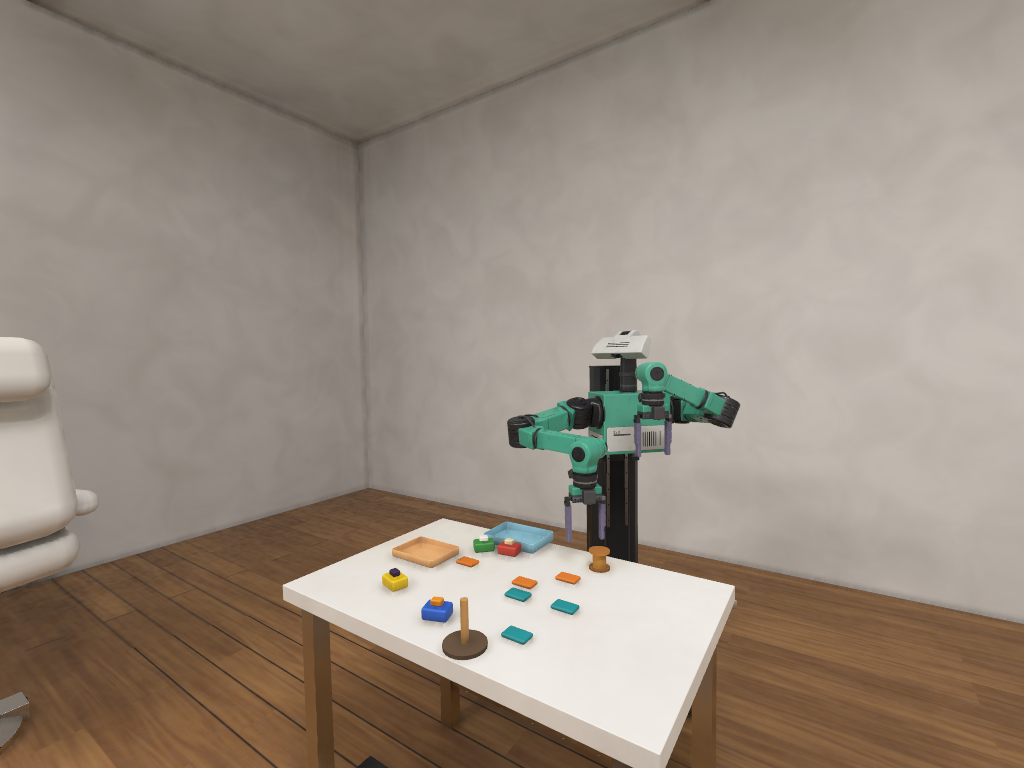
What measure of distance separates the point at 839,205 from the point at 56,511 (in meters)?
3.615

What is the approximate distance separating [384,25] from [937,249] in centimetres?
332.8

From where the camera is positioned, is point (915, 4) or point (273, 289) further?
point (273, 289)

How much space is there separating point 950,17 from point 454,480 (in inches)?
160.57

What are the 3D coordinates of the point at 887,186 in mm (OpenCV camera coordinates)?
(1887, -992, 2412)

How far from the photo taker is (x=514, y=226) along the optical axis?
366.8 cm

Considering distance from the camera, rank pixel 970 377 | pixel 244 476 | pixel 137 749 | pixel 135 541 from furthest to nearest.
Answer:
pixel 244 476 > pixel 135 541 > pixel 970 377 > pixel 137 749

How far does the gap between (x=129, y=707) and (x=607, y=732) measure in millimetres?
1994

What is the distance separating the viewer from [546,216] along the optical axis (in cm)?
350.8

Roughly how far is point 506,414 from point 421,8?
2694mm

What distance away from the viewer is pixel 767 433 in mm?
2773

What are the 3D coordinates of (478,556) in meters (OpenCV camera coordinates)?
(-0.096, 0.495, 1.377)

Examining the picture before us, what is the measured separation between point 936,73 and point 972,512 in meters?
2.103

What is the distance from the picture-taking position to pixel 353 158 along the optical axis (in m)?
4.584

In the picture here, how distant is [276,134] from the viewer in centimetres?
395.7

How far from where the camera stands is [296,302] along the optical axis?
412.6cm

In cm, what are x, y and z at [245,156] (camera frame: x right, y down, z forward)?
(-208.4, -177.9, 375.4)

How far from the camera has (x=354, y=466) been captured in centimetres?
465.0

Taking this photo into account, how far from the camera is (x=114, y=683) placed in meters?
1.910

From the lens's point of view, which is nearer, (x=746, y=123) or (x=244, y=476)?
(x=746, y=123)

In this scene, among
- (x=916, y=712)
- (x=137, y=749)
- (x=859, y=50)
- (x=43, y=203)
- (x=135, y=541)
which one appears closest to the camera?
(x=137, y=749)

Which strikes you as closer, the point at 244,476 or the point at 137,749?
the point at 137,749

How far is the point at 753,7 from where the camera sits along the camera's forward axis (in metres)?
2.700
